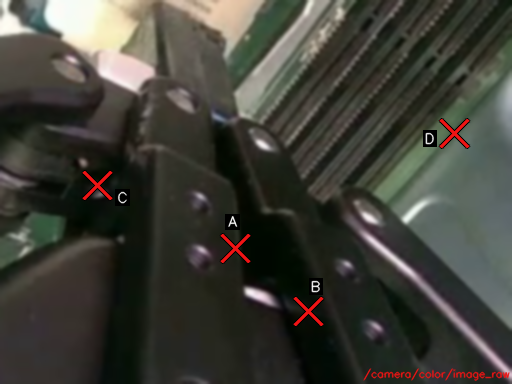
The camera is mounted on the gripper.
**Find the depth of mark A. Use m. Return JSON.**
{"result_m": 0.09}

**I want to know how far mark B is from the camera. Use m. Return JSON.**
{"result_m": 0.09}

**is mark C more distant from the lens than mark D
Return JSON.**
{"result": false}

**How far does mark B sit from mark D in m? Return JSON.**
{"result_m": 0.13}

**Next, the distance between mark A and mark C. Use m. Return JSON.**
{"result_m": 0.03}

